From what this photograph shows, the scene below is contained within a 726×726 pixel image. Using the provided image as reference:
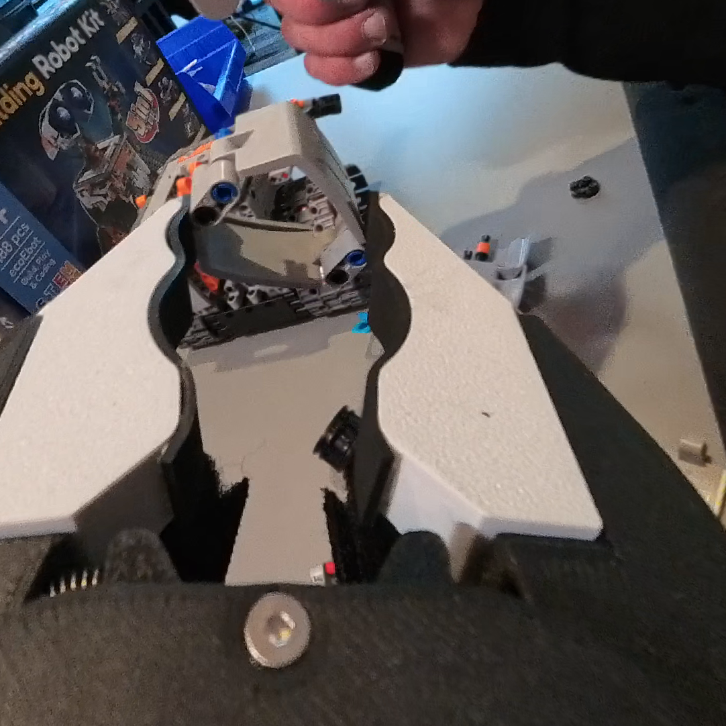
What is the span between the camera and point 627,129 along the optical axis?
0.360 meters

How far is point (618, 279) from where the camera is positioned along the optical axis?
1.001 feet

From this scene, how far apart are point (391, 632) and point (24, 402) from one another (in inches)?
2.18

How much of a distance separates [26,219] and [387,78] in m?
0.288

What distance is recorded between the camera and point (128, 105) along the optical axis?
44.6 centimetres

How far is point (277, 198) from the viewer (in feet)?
0.820

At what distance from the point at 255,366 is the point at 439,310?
29.4 cm

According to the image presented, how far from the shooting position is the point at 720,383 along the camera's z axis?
0.815ft

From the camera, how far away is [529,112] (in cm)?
40.9

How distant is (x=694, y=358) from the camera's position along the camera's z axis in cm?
27.0

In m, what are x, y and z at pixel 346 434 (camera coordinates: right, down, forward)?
(-0.012, 0.031, 0.282)

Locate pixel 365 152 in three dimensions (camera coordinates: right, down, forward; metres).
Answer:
(0.000, -0.197, 0.472)

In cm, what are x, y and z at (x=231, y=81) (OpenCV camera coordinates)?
(-17.0, -36.3, 61.7)

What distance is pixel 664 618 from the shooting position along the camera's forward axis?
65 millimetres

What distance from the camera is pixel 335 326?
1.198 feet
